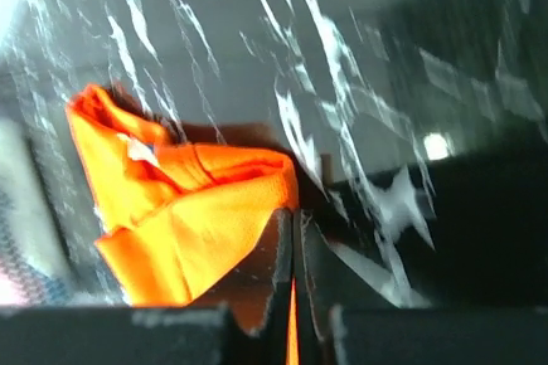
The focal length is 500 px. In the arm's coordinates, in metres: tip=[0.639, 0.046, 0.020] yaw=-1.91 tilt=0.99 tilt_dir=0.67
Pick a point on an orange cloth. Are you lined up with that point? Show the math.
Orange cloth: at (185, 217)
Where the gripper would land if lowered vertically: (307, 211)
Gap right in the image ~ -0.057 m
Gap up in the image ~ -0.023 m
Image right, in the arm's axes = (cos(yaw), sin(yaw)) = (cos(-1.91), sin(-1.91)) = (-0.333, -0.943)
Image up, in the arm's axes = (-sin(yaw), cos(yaw)) = (0.943, -0.333)
Move = gap right * image right + gap up * image up = -0.057 * (-0.333, -0.943) + (-0.023) * (0.943, -0.333) = (-0.003, 0.061) m
New position = tip + move = (0.639, 0.046) + (-0.003, 0.061) = (0.636, 0.107) m
Distance to move = sqrt((-0.003)**2 + 0.061**2) = 0.061 m
Lined up (within 0.02 m)? 0.061 >= 0.02, so no
